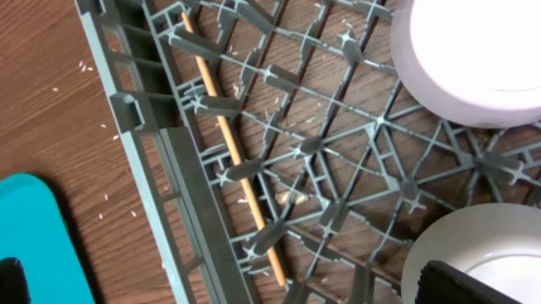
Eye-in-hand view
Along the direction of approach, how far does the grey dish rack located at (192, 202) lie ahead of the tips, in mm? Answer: 202
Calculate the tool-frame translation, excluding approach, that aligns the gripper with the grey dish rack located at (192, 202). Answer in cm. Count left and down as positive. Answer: (+2.4, +11.5)
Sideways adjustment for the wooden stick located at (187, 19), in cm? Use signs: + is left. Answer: +3.1
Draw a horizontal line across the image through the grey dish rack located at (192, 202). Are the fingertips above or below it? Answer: below
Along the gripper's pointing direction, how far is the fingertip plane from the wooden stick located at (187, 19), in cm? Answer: 29.0
